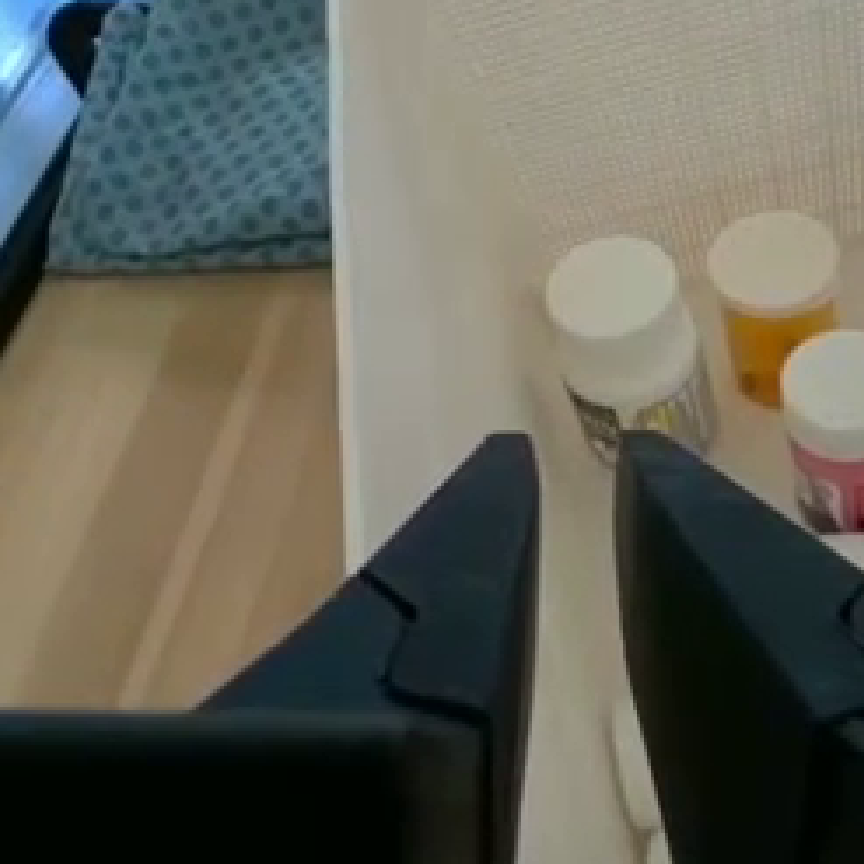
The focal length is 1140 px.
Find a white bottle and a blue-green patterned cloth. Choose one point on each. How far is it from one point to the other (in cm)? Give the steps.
White bottle: at (617, 309), depth ≈ 37.2 cm
Blue-green patterned cloth: at (197, 155), depth ≈ 59.8 cm
Difference in the image plane ≈ 20.1 cm
Depth difference = 59.8 - 37.2 = 22.6 cm
Straight-line distance = √(difference in the image plane² + depth difference²) = √(20.1² + 22.6²) = 30.2 cm
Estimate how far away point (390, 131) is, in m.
0.31
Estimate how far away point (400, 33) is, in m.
0.36
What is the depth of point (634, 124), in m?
0.42
